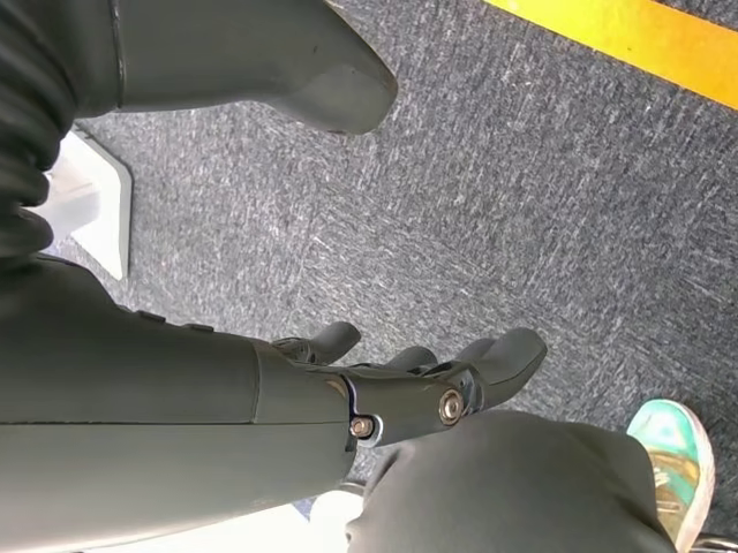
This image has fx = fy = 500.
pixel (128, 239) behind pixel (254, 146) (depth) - 30.5 cm
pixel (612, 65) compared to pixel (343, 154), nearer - pixel (612, 65)
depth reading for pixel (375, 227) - 78.1 cm
